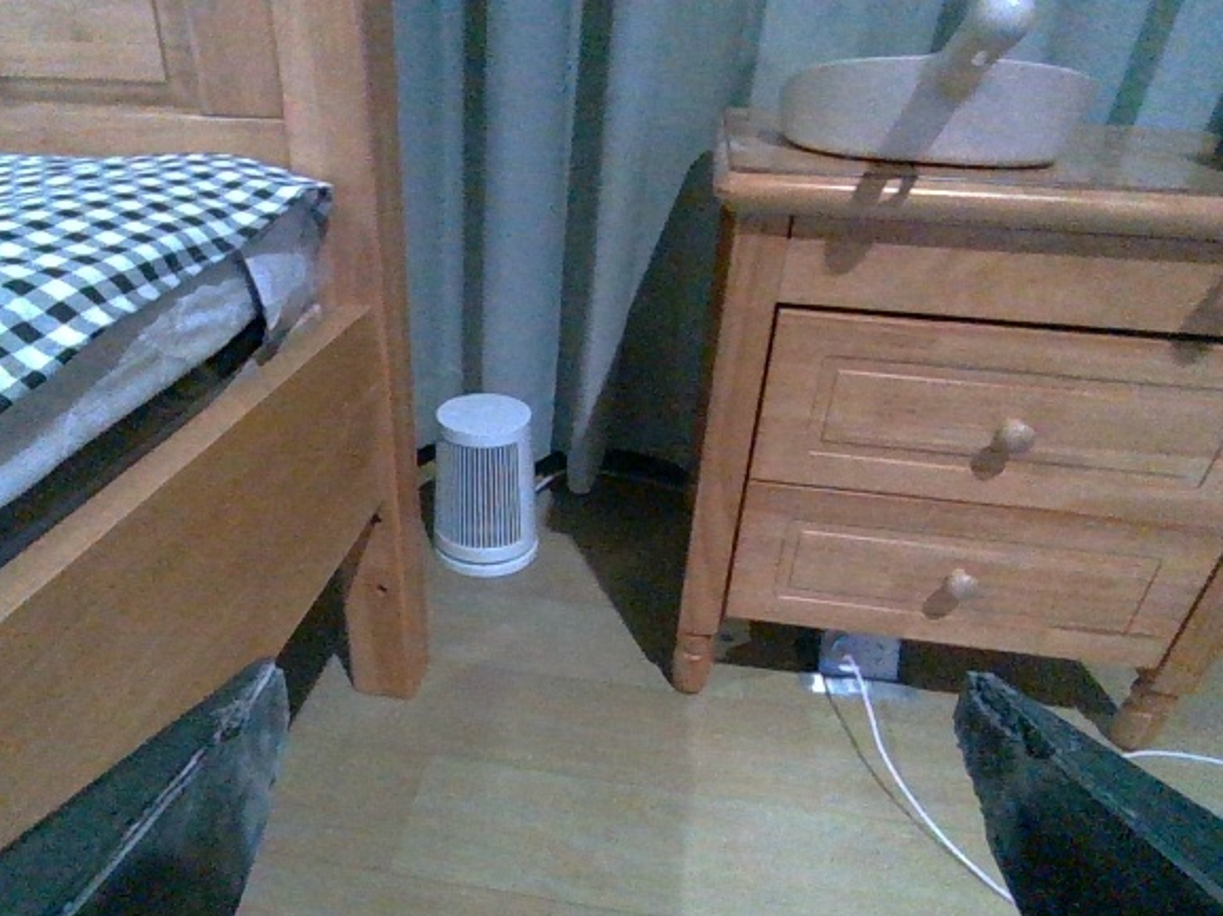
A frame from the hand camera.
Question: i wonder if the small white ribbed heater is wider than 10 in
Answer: No

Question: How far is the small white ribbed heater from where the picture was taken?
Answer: Looks like 37.1 in.

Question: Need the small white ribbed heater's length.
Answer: About 8.3 in.

